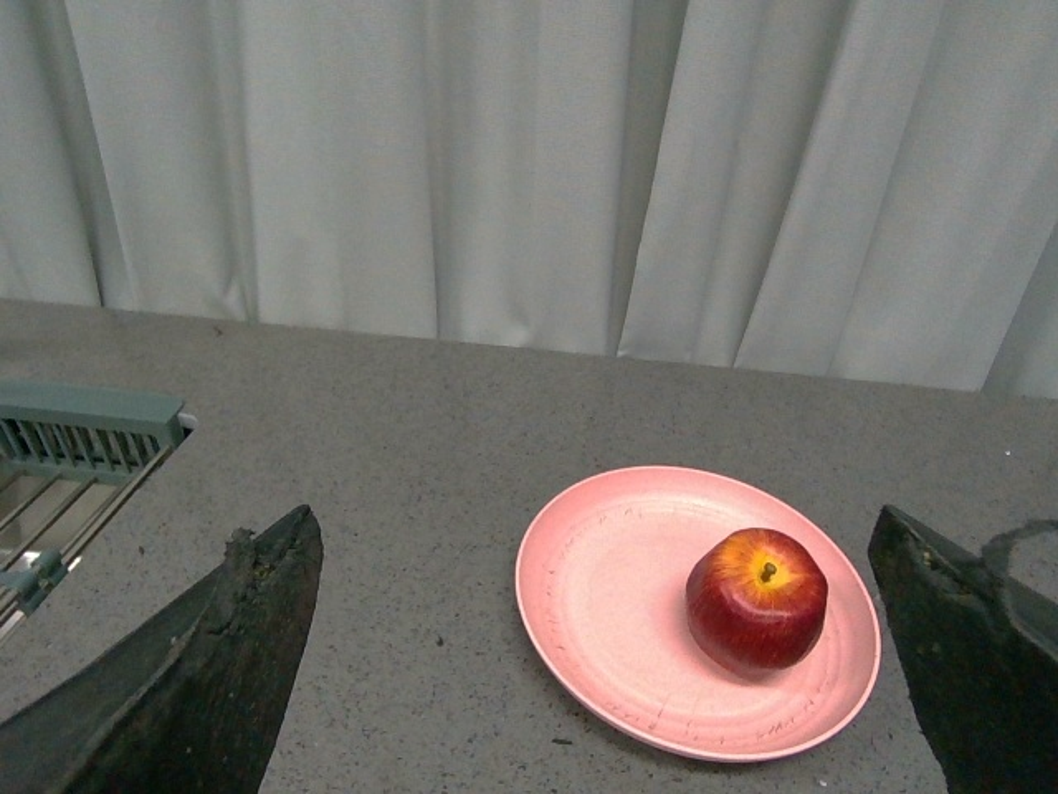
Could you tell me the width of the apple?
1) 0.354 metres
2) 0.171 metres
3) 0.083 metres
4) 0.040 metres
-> 3) 0.083 metres
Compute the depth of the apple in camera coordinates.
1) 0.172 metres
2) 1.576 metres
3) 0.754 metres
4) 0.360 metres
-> 4) 0.360 metres
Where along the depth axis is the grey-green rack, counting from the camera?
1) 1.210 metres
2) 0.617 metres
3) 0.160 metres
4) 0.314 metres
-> 2) 0.617 metres
